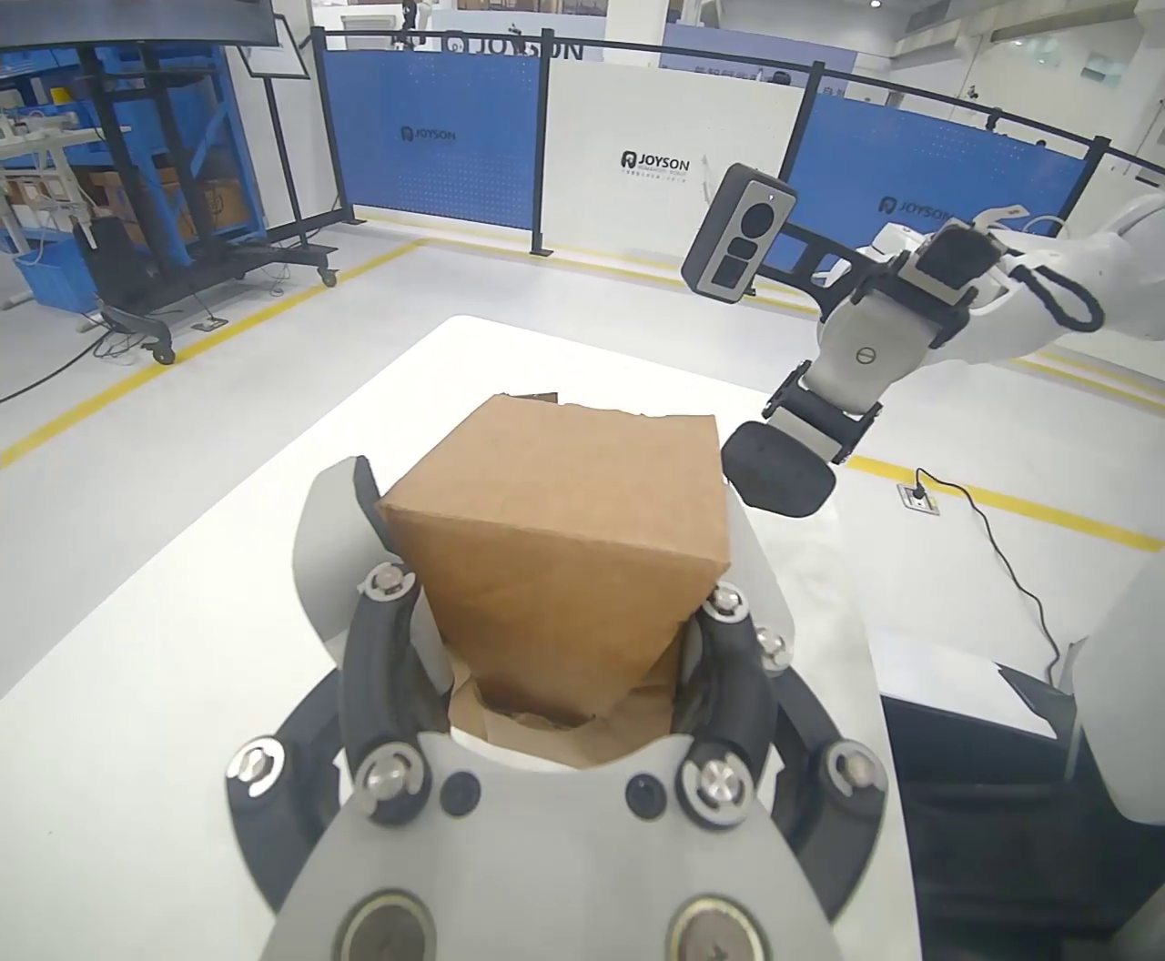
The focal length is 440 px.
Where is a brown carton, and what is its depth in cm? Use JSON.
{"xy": [564, 539], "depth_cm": 9.1}
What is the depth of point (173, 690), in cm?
27.5
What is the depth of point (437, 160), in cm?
285.4
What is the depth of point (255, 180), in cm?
246.5
